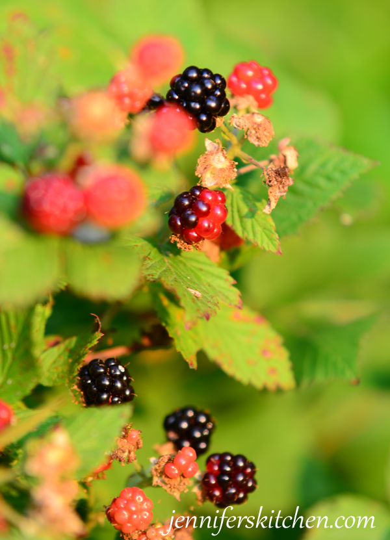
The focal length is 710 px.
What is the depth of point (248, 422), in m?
0.292
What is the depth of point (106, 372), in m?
0.184
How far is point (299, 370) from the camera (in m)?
0.253
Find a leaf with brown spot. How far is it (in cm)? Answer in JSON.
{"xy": [188, 278], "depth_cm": 17.9}
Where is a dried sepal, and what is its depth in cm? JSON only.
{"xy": [216, 166], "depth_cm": 17.6}
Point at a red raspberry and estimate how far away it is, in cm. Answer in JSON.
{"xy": [112, 194], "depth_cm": 13.7}
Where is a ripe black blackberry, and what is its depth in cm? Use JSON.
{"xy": [200, 95], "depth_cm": 18.0}
